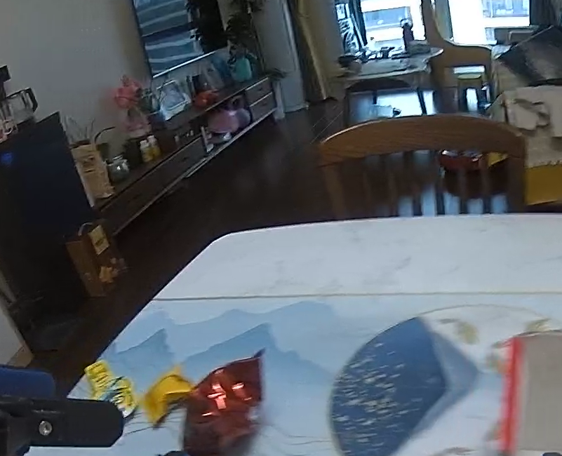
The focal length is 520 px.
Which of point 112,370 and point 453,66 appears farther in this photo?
point 453,66

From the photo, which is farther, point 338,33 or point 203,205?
point 338,33

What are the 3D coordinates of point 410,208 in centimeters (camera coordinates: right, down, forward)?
(63.7, -10.5, 256.7)

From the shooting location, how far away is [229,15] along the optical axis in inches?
174.43

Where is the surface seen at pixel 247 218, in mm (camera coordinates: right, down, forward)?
(-182, -54, 2842)

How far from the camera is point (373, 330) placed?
50.7cm

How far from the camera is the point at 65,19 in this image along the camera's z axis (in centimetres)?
284.8

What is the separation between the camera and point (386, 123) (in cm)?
107.9

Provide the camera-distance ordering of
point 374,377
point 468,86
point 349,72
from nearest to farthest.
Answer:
point 374,377, point 349,72, point 468,86

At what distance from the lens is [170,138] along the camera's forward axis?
132.00 inches

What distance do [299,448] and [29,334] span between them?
2.154m

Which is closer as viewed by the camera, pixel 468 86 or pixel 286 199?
pixel 286 199

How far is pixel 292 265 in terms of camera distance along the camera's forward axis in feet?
2.207

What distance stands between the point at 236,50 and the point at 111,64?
4.967ft

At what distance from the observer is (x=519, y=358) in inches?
11.10

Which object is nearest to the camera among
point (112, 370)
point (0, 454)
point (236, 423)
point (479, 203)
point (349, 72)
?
point (0, 454)

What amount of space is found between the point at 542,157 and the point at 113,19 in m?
2.784

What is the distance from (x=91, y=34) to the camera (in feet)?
10.025

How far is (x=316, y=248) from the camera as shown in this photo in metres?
0.695

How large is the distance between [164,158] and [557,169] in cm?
224.5

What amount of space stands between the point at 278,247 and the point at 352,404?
13.14 inches

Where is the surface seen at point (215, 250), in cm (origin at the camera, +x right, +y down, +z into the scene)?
(-9.8, 3.1, 77.8)

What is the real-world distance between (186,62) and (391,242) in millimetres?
3677
